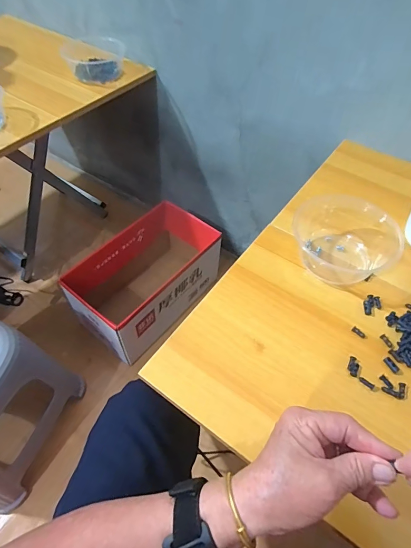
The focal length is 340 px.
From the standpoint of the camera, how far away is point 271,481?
0.756ft

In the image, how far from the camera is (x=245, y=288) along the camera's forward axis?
1.473 feet

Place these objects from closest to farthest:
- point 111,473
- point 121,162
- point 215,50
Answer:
point 111,473, point 215,50, point 121,162

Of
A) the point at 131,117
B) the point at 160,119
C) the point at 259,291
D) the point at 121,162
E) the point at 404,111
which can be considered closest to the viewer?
the point at 259,291

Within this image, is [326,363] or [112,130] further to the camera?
[112,130]

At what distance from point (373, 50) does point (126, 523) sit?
70.0 cm

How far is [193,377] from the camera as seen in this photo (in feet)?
1.23

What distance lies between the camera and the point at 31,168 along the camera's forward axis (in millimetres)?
869

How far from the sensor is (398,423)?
352mm

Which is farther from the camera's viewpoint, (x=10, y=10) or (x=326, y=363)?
(x=10, y=10)

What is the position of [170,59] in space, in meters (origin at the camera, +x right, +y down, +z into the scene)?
(-0.077, -0.479, 0.764)

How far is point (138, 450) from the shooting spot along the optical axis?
15.54 inches

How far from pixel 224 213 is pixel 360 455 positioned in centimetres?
82.9

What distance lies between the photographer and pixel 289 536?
2.228 ft

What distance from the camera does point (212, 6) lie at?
2.099 ft

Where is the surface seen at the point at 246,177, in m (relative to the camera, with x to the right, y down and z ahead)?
(0.103, -0.240, 0.851)

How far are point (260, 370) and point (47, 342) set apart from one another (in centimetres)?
75.7

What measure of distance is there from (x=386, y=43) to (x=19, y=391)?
2.749 feet

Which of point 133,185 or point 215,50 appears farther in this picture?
point 133,185

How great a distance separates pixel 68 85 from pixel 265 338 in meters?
0.75

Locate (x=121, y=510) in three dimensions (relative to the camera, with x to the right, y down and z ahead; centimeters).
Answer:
(-6.3, 17.9, 25.9)

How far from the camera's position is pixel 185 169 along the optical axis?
0.99m

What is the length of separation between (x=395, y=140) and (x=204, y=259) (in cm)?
48.5
